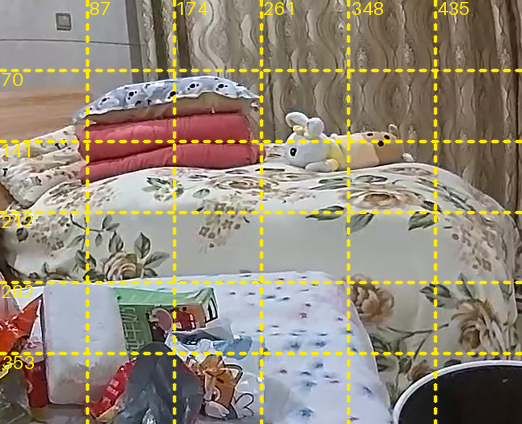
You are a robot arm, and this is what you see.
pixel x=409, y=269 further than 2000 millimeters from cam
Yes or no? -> no
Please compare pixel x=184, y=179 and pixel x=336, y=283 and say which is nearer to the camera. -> pixel x=336, y=283
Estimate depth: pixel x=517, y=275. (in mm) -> 1614 millimeters
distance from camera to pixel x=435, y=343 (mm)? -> 878 millimeters
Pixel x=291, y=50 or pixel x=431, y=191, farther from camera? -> pixel x=291, y=50
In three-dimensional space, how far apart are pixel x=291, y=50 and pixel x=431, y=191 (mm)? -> 1319 millimeters
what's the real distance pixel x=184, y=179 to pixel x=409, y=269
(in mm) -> 678 millimeters
